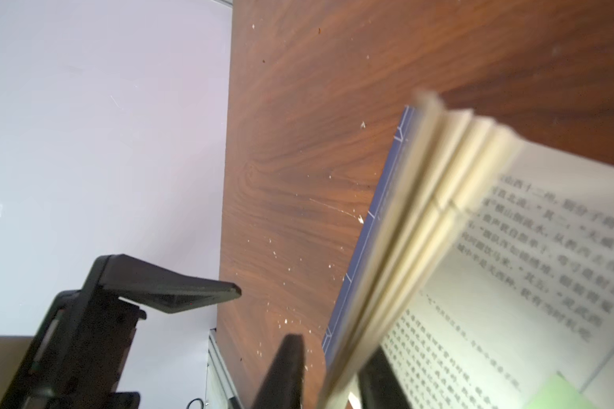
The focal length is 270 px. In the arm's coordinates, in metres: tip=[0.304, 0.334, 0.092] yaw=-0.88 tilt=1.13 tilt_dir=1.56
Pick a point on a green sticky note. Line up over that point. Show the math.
Green sticky note: pixel (558, 406)
Where the gripper would land: (452, 313)
Gap right in the picture ≈ 0.038 m
Gap up in the picture ≈ -0.023 m
Picture right, in the arm's axes = (cos(yaw), sin(yaw)) = (cos(-0.88), sin(-0.88)) = (0.637, -0.771)
Picture up, in the arm's axes = (-sin(yaw), cos(yaw)) = (0.771, 0.637)
Move = gap right · picture right + gap up · picture up = 0.038 · (0.637, -0.771) + (-0.023) · (0.771, 0.637) = (0.006, -0.044) m
Target = tip + move = (0.304, 0.334) + (0.006, -0.044) = (0.310, 0.290) m
Length of the move = √(0.006² + (-0.044)²) = 0.044 m
Lined up before the move (within 0.02 m)? 0.044 ≥ 0.02, so no
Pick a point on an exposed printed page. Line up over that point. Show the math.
Exposed printed page: pixel (547, 286)
Where the gripper would land: (452, 313)
Gap right in the picture ≈ 0.039 m
Gap up in the picture ≈ 0.018 m
Picture right, in the arm's axes = (cos(yaw), sin(yaw)) = (cos(-0.88), sin(-0.88)) = (0.637, -0.771)
Picture up, in the arm's axes = (-sin(yaw), cos(yaw)) = (0.771, 0.637)
Move = gap right · picture right + gap up · picture up = 0.039 · (0.637, -0.771) + 0.018 · (0.771, 0.637) = (0.039, -0.019) m
Target = tip + move = (0.304, 0.334) + (0.039, -0.019) = (0.343, 0.315) m
Length of the move = √(0.039² + (-0.019)²) = 0.043 m
Lined up before the move (within 0.02 m)? 0.043 ≥ 0.02, so no
